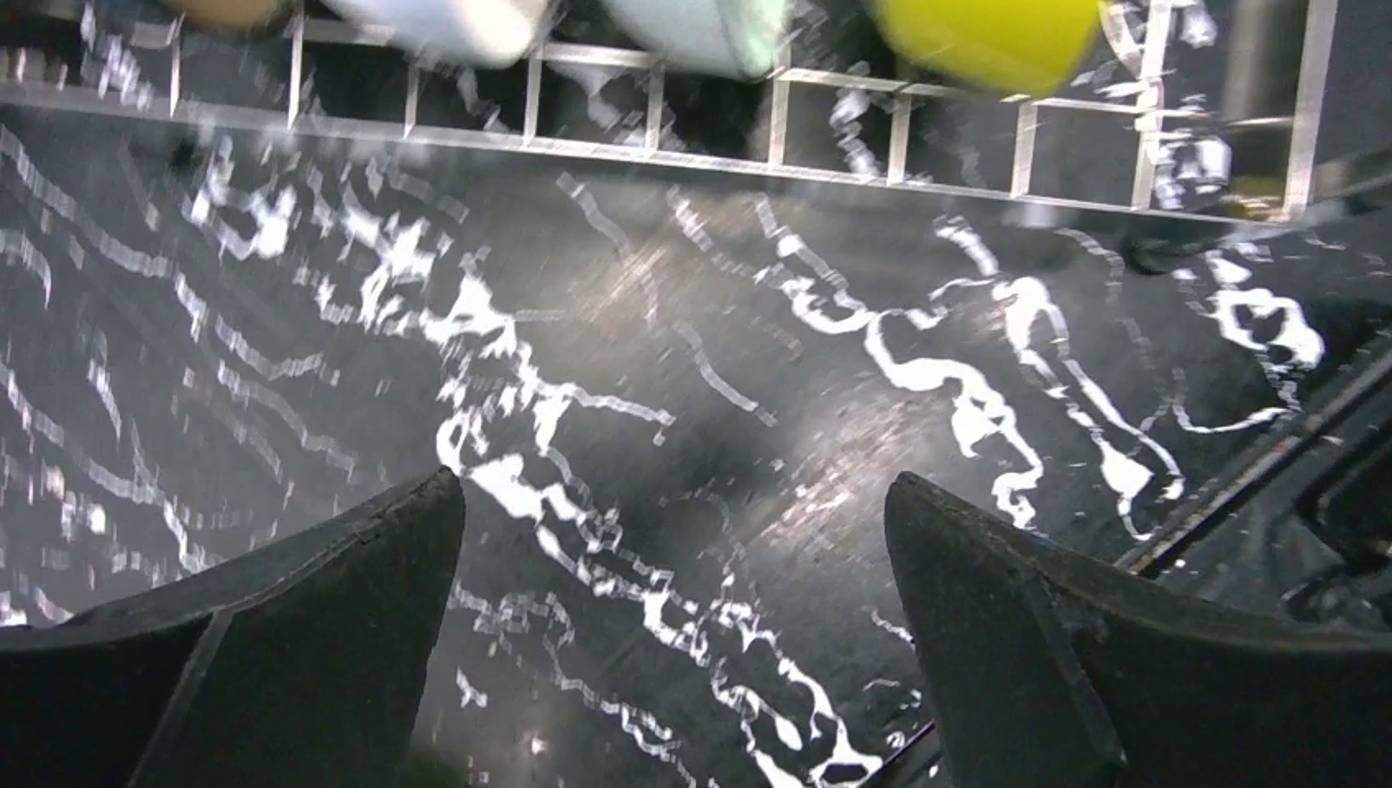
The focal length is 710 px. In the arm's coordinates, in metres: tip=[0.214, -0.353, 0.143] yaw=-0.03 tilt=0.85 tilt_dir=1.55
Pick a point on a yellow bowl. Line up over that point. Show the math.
Yellow bowl: pixel (1007, 45)
Going straight down, the gripper lands at: (679, 439)
Error right in the picture ≈ 0.082 m
Error up in the picture ≈ 0.106 m
Picture right, in the arm's axes = (cos(yaw), sin(yaw)) = (cos(-0.03), sin(-0.03)) = (1.000, -0.030)
Picture up, in the arm's axes = (-sin(yaw), cos(yaw)) = (0.030, 1.000)
Move = error right · picture right + error up · picture up = 0.082 · (1.000, -0.030) + 0.106 · (0.030, 1.000) = (0.085, 0.104) m
Goal = tip + move = (0.214, -0.353) + (0.085, 0.104) = (0.299, -0.249) m
Length of the move = √(0.085² + 0.104²) = 0.134 m
Lined up before moving (within 0.02 m)? 0.134 ≥ 0.02, so no
